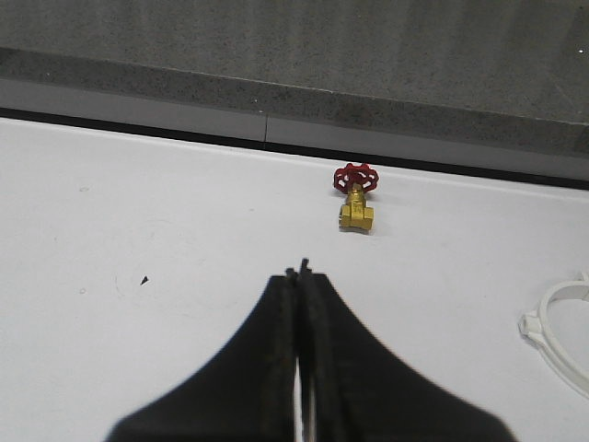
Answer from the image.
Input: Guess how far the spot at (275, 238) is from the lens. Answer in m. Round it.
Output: 0.47 m.
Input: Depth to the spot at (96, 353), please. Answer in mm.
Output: 355 mm.
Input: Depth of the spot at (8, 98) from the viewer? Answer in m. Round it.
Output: 0.57 m.
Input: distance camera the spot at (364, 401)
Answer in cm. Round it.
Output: 6 cm.
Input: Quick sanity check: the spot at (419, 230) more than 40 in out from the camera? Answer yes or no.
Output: No.
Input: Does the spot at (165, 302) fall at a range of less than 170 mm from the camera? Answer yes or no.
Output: No.
